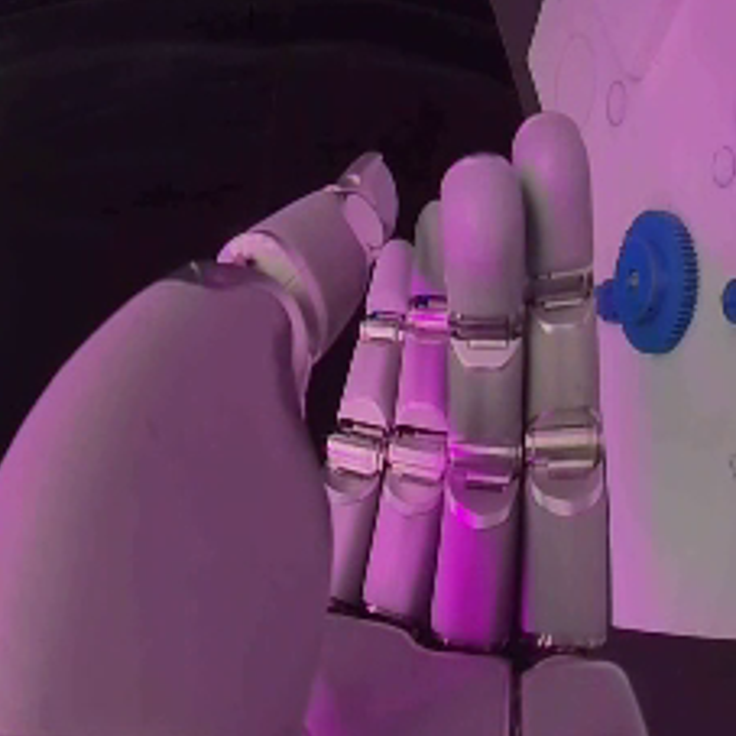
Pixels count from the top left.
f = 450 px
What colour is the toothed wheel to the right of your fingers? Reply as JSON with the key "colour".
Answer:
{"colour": "blue"}
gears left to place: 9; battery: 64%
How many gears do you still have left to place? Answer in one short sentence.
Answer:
I have 9 gears left to place.
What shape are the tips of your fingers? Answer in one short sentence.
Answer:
The fingertips are rounded.
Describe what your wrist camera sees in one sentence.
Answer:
A pale robotic hand with jointed fingers is held open under pinkish-purple light, beside a light-coloured panel with blue parts, one of them a toothed gear, against a dark background.
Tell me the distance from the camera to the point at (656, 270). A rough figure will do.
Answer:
roughly 8 inches
